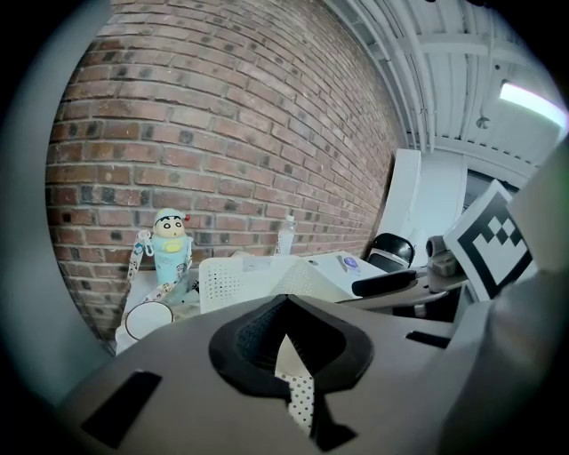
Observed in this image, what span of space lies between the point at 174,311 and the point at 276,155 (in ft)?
1.782

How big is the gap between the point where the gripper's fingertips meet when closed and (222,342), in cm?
7.3

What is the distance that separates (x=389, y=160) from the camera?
3.774ft

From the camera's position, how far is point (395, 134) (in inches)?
44.11

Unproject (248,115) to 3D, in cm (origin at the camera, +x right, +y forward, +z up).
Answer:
(-11.2, 34.1, 36.6)

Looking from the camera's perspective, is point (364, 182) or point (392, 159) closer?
point (364, 182)

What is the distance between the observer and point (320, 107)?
47.1 cm

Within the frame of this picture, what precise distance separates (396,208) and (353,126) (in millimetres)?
965

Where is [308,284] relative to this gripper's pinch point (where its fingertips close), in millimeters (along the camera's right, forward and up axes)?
(55, 208, -83)

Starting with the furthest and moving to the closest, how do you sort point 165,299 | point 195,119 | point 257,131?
point 257,131 > point 195,119 > point 165,299

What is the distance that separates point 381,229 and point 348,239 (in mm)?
571

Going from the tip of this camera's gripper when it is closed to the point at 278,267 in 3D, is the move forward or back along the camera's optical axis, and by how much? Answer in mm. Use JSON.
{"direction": "forward", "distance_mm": 228}

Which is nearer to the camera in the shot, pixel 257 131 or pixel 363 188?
pixel 257 131

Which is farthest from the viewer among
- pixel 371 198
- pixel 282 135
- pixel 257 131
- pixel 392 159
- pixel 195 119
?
pixel 392 159

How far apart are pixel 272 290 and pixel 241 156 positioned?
16.21 inches

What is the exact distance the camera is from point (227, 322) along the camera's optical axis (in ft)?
0.204

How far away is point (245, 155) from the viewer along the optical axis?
39.0 cm

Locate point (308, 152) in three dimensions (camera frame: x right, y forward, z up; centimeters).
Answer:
(10.4, 52.3, 33.5)

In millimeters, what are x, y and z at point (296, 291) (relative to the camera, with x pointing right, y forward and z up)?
(34, 347, -166)

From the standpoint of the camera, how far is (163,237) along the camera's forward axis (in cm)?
20.9

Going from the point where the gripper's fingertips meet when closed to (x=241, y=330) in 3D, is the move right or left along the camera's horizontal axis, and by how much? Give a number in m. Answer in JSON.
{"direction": "left", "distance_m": 0.029}

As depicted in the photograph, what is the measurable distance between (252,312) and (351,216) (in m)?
1.013

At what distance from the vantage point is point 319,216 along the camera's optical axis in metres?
0.706

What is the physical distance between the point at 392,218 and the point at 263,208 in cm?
136.4

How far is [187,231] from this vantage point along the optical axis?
36.1cm

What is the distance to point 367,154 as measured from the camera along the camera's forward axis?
822 millimetres

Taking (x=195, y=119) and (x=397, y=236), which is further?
(x=397, y=236)
